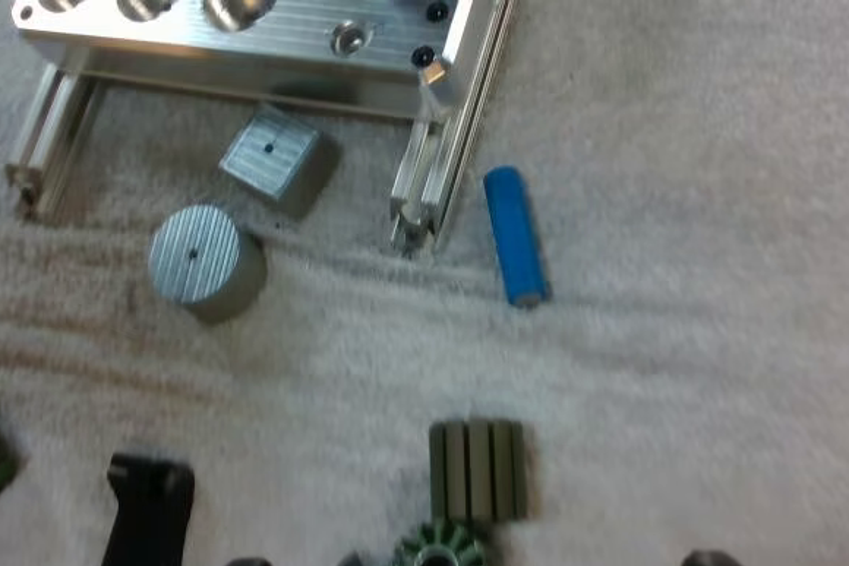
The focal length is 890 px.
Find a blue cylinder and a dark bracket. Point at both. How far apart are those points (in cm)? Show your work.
Blue cylinder: pixel (515, 244), depth ≈ 40.1 cm
Dark bracket: pixel (142, 563), depth ≈ 41.1 cm
Gap in the image plane ≈ 22.4 cm
Depth gap = 41.1 - 40.1 = 1.0 cm
Straight-line distance = √(gap in the image plane² + depth gap²) = √(22.4² + 1.0²) = 22.4 cm
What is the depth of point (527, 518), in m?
0.38
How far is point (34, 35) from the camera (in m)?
0.46
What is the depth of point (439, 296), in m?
0.42
